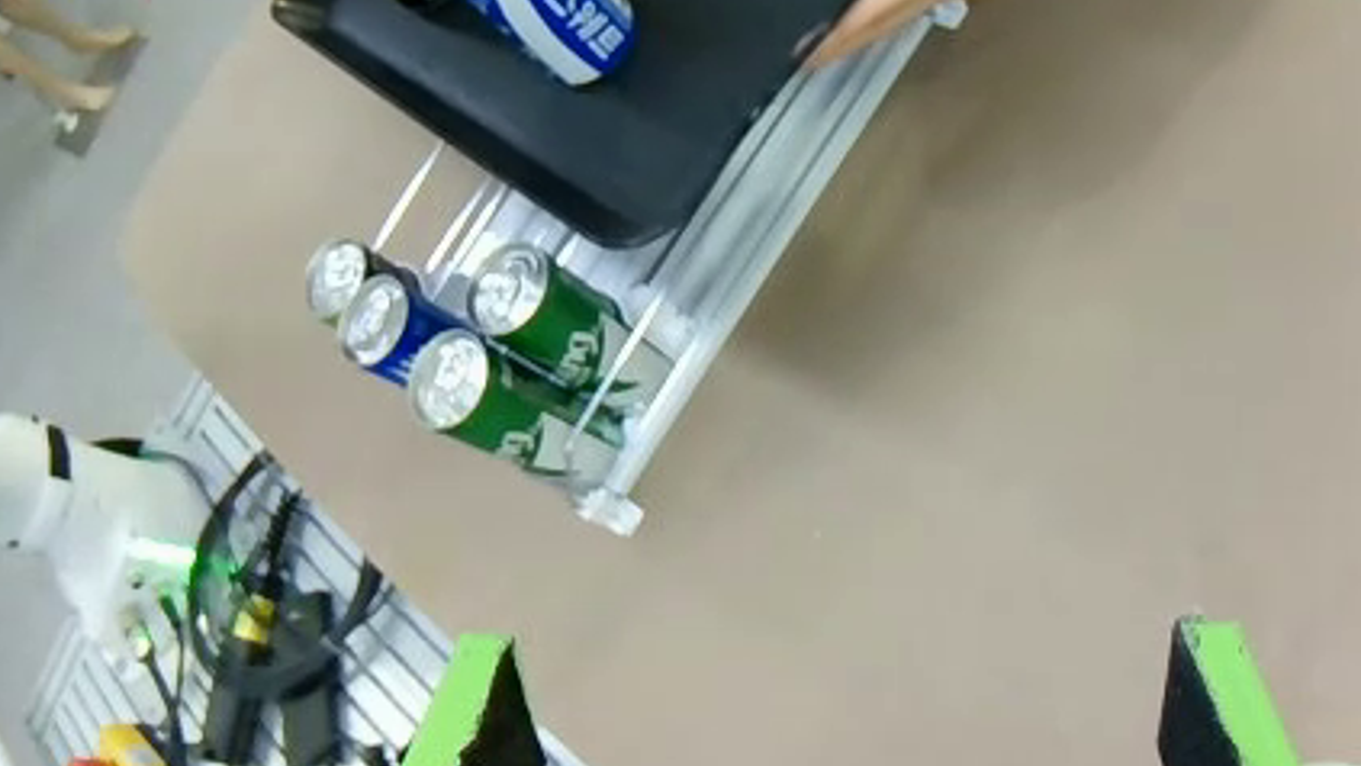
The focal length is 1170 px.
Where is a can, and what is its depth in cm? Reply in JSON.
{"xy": [474, 397], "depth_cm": 54.9}
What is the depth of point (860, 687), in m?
0.618
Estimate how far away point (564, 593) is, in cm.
74.0
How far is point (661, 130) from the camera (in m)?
0.548
